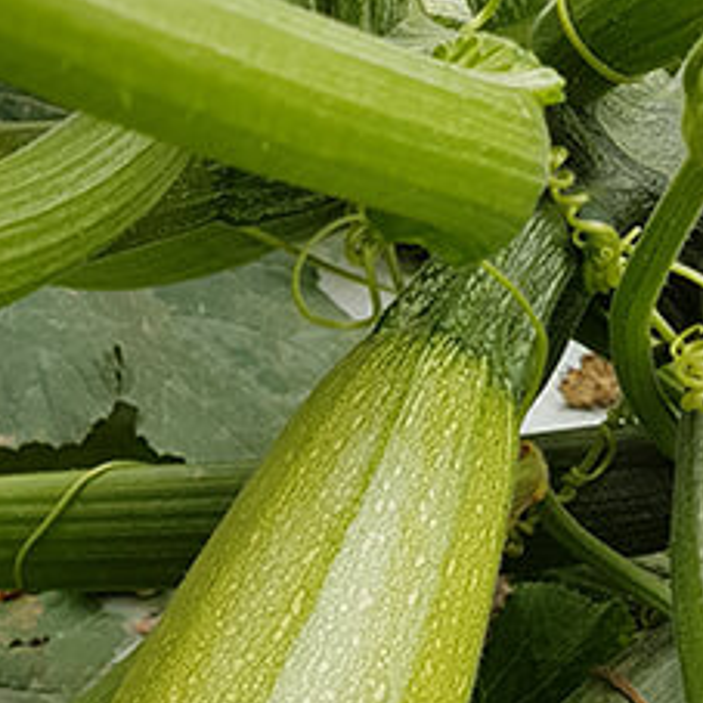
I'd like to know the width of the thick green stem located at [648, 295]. 0.8 centimeters
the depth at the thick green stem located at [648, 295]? 48.3 centimeters
